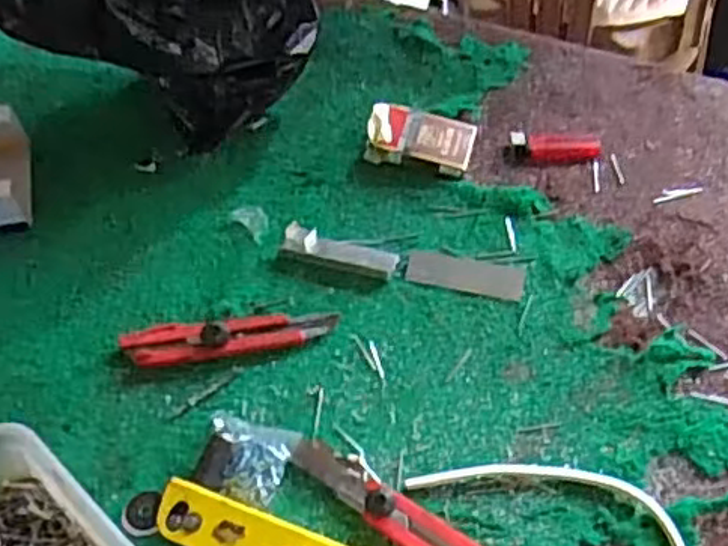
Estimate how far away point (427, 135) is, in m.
0.76
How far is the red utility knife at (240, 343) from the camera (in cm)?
66.7
